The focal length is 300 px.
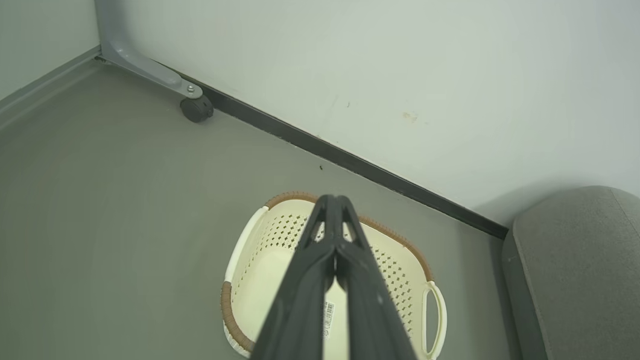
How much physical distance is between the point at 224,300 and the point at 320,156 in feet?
1.516

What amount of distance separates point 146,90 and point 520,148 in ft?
2.677

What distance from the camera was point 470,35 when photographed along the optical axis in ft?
1.588

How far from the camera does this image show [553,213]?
1.961 ft

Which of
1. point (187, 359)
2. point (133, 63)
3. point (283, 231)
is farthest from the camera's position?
point (133, 63)

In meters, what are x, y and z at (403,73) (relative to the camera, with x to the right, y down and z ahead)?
(0.159, -0.200, 0.551)

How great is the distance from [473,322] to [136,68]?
2.859 feet

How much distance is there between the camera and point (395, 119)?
0.621m

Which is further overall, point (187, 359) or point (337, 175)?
point (337, 175)

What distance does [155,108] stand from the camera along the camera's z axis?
2.029ft

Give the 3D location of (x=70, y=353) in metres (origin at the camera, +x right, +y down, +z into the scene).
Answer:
(-0.309, 0.213, 0.340)

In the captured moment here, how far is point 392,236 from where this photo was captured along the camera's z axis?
476 millimetres

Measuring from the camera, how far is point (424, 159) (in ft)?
2.211

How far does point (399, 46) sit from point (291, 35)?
0.651 ft

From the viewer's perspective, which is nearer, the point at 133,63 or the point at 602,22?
the point at 602,22

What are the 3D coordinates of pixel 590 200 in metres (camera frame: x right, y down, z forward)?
(0.547, 0.040, 0.546)

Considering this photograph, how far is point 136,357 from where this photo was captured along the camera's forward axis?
362 millimetres

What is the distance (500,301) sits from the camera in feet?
2.180

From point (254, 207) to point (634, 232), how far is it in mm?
692

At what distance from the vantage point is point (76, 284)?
0.386m

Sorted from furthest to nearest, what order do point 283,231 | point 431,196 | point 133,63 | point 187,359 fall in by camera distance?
1. point 431,196
2. point 133,63
3. point 283,231
4. point 187,359

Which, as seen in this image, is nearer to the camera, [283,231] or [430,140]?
[283,231]

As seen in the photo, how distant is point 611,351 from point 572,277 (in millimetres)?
136
